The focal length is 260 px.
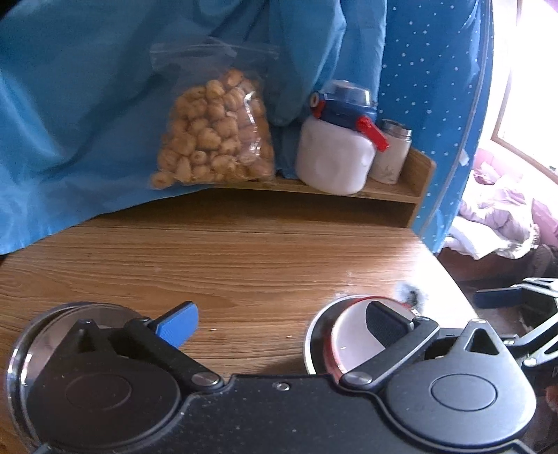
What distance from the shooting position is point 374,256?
38.2 cm

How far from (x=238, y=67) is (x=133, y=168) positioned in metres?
0.212

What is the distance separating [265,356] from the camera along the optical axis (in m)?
0.230

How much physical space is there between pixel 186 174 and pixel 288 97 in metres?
0.179

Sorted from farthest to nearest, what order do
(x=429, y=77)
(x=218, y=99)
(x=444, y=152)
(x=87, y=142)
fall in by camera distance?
(x=444, y=152)
(x=429, y=77)
(x=87, y=142)
(x=218, y=99)

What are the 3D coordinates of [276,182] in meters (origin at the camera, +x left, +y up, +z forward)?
(0.008, 0.085, 0.378)

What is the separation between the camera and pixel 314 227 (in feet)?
1.377

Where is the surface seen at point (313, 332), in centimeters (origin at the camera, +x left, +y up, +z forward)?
(-2.6, -7.5, 20.3)

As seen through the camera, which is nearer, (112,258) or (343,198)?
(112,258)

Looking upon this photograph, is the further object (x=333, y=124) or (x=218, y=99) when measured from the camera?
(x=333, y=124)

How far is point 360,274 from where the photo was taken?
1.133 ft

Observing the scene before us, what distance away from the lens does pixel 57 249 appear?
275mm

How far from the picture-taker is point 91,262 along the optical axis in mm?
275

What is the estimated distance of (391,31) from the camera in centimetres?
31.6

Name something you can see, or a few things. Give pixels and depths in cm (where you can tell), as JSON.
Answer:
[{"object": "steel bowl", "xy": [31, 335]}, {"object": "white bowl", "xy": [349, 346], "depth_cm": 19.4}]

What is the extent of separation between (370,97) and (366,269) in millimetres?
246

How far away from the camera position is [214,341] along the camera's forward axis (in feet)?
0.768

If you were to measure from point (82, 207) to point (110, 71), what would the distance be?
210 millimetres
